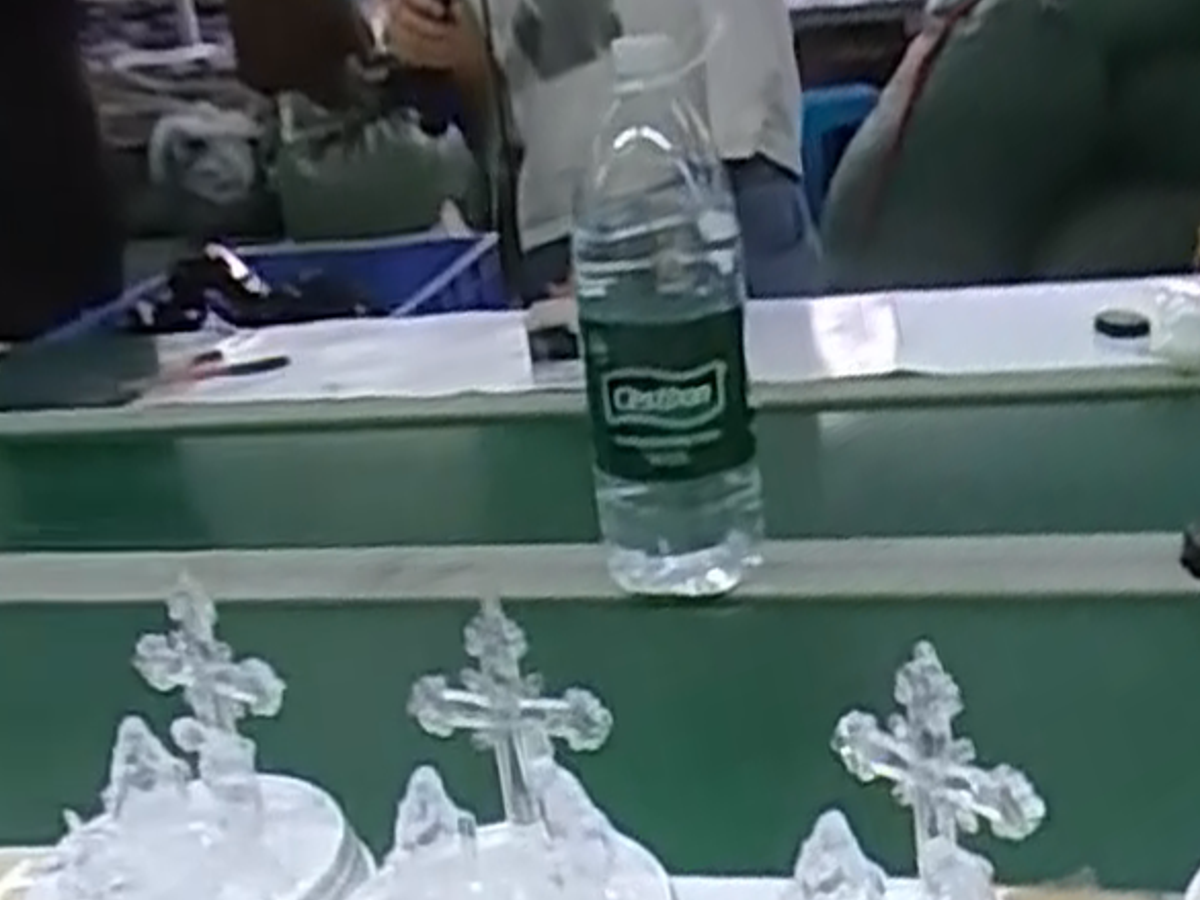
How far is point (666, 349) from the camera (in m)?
0.877
